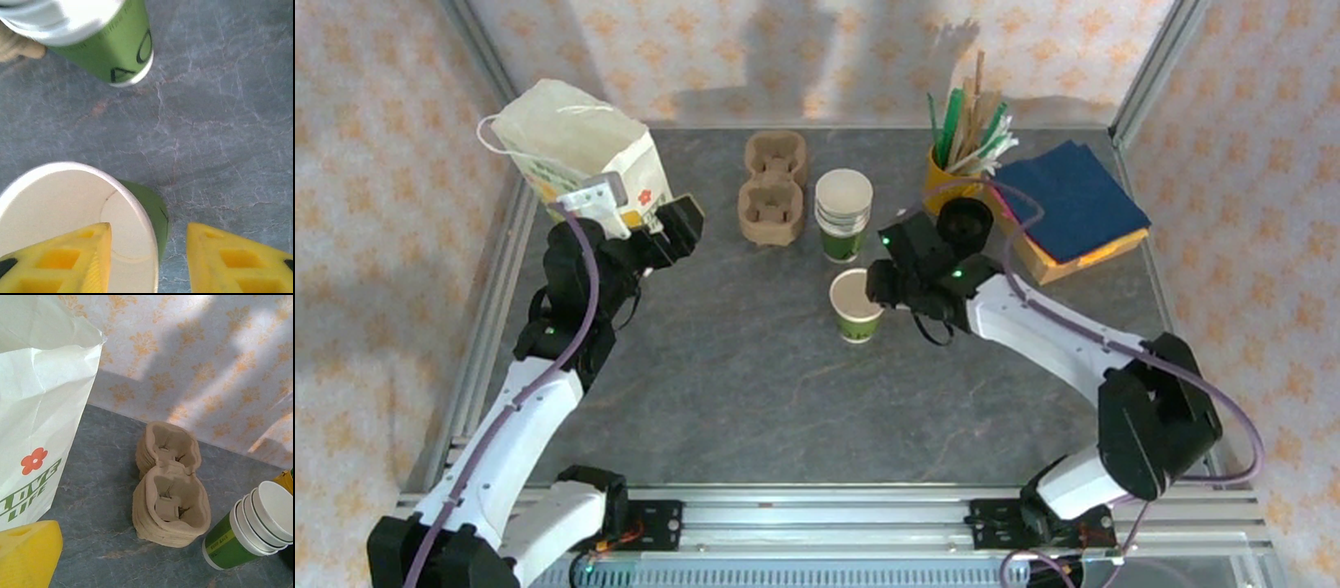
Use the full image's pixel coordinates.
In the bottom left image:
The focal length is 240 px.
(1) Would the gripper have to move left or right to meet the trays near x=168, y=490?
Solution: left
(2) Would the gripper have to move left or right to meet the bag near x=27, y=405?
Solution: left
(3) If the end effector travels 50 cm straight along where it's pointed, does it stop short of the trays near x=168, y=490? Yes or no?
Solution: no
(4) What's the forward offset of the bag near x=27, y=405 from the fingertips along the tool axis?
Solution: roughly 7.0 cm
